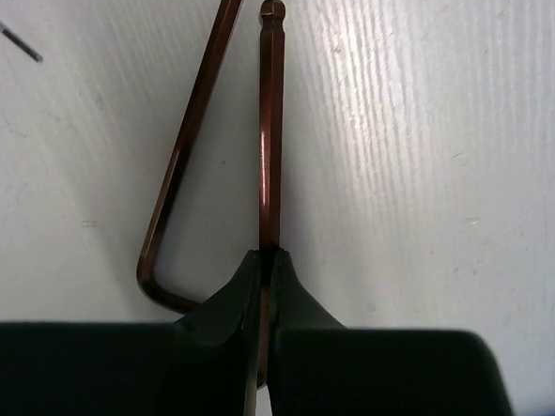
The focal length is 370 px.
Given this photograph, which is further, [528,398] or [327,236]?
[528,398]

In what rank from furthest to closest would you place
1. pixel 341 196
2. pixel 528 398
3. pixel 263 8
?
pixel 528 398 > pixel 341 196 > pixel 263 8

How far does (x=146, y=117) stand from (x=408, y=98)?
93 millimetres

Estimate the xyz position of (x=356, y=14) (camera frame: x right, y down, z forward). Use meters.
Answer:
(0.026, -0.063, 0.121)

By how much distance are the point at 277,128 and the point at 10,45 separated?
9.3 cm

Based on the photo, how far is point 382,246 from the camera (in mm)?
147

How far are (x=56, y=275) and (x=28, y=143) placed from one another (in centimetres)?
5.5

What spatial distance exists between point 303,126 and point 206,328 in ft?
0.270

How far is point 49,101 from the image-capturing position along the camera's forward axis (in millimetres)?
131

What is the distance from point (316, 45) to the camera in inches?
4.87

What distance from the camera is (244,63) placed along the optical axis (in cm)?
12.6

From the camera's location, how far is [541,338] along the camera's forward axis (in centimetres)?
16.0

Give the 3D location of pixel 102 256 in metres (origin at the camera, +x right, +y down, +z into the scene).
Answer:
(-0.071, 0.020, 0.151)

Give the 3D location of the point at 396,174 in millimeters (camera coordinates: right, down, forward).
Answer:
(45, -13, 137)

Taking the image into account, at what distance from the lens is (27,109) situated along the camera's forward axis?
0.132m

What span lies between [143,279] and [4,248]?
5.8cm

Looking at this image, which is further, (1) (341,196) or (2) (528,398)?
(2) (528,398)

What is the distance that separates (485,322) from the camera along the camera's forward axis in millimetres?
158

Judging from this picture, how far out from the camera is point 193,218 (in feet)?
0.473

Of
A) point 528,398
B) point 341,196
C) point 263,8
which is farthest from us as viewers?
point 528,398

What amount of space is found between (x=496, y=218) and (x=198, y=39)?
5.07 inches

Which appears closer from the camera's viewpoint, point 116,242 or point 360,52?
point 360,52

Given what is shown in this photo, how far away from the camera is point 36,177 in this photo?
0.460ft
